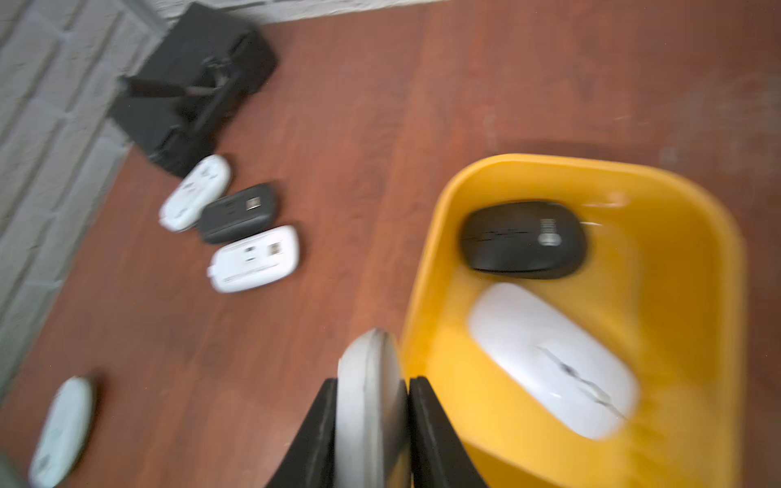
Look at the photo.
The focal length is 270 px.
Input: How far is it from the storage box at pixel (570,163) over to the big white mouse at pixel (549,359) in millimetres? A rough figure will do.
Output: 131
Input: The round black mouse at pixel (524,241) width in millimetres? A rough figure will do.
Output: 58
